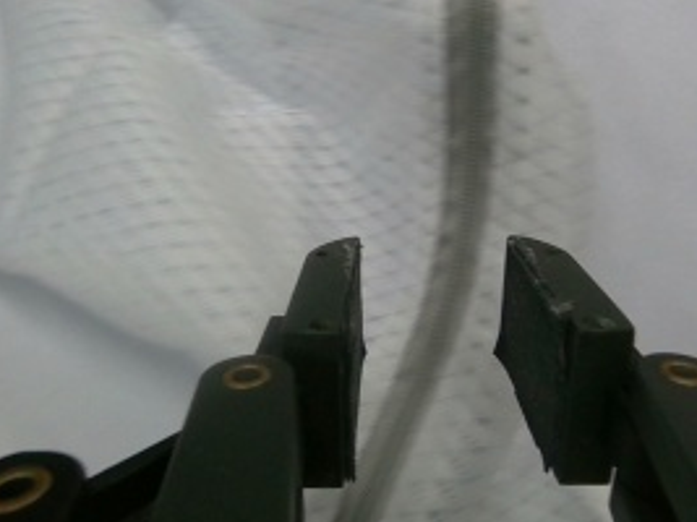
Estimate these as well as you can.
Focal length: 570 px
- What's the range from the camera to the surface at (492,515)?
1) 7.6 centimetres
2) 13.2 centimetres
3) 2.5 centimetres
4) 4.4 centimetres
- 2
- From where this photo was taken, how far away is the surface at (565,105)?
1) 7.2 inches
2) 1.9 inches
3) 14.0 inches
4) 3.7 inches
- 1
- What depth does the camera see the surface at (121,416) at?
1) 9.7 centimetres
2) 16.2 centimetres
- 2
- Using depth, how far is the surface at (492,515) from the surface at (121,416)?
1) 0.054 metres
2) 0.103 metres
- 2
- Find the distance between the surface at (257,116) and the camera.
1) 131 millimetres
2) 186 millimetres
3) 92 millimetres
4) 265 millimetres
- 2
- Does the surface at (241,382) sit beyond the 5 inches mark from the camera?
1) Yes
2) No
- 2
